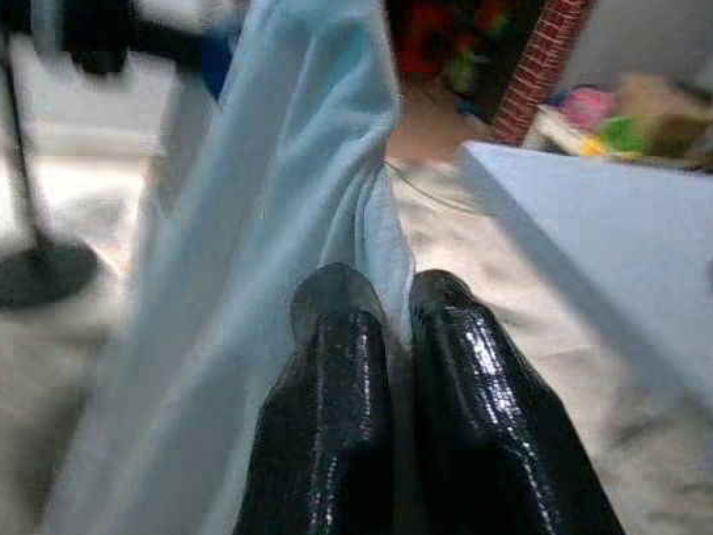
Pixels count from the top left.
| depth reading for point (363, 186) | 10.8 cm |
| depth reading for point (338, 15) | 13.2 cm |
| depth reading for point (503, 226) | 59.6 cm |
| depth reading for point (515, 193) | 58.7 cm |
| depth reading for point (621, 324) | 46.0 cm |
| depth reading for point (344, 316) | 7.4 cm |
| measured depth of point (292, 266) | 11.4 cm |
